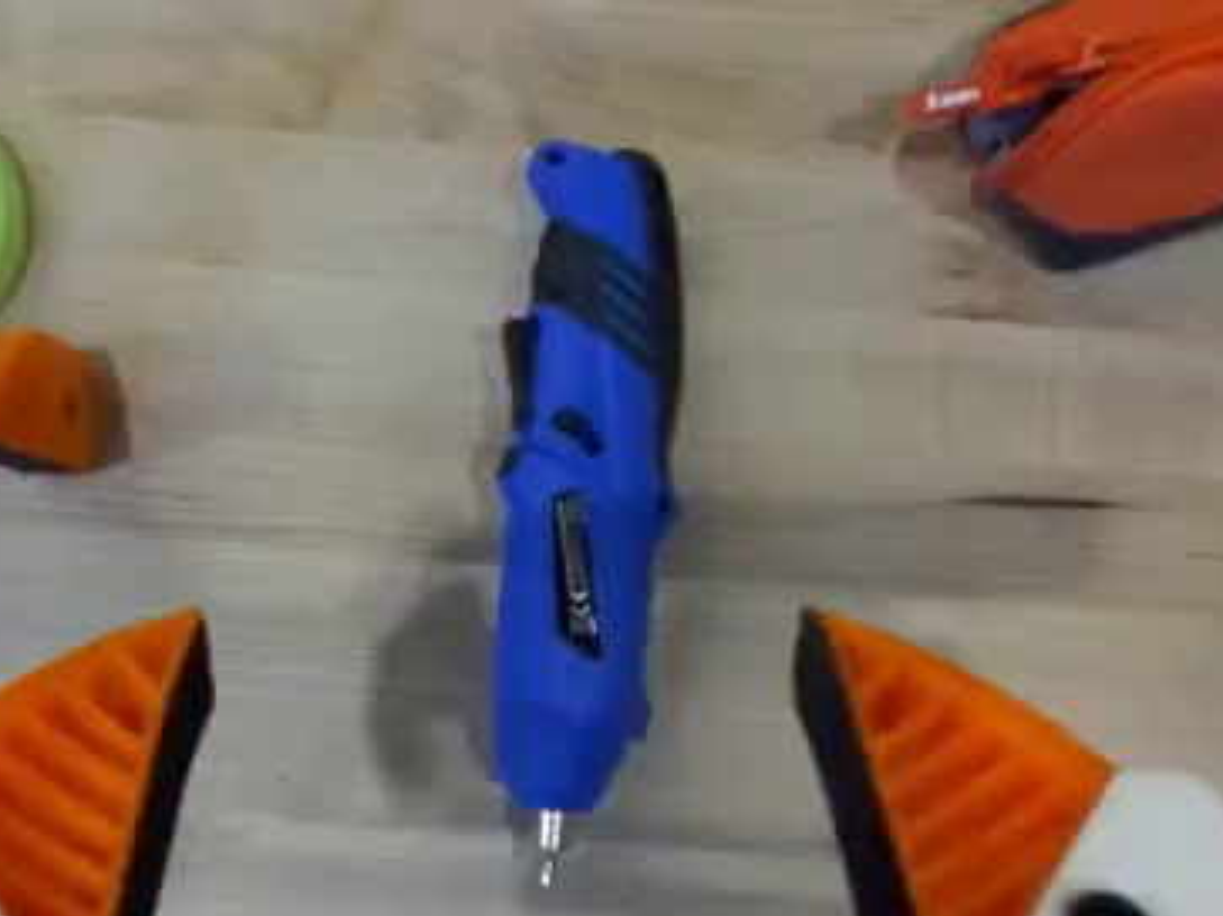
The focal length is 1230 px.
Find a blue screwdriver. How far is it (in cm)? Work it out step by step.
Position in the image: (594, 338)
Endpoints: (581, 814), (597, 150)
Apparent size = √((597 − 581)² + (814 − 150)²) = 664 px
Real size ≈ 19.8 cm
Distance = focal length × real size / apparent size = 1230 × 19.8 / 664 = 36.7 cm
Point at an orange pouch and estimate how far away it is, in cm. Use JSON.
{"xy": [1153, 116], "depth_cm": 32.3}
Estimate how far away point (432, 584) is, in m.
0.404
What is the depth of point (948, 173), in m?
0.400
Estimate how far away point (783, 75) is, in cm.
40.1
